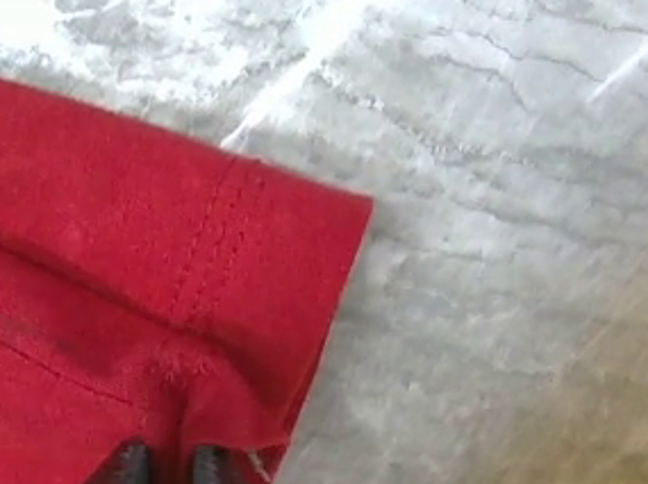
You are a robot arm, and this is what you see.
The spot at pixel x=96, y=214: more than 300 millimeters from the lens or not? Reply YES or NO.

NO

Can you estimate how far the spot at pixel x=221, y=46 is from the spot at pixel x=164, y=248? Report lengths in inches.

1.5 inches

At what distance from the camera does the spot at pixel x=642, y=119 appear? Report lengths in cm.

17.4 centimeters

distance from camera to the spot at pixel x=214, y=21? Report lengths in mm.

163 millimeters

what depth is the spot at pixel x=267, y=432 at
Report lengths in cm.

16.8 centimeters

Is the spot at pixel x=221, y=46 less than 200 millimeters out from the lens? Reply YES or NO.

YES

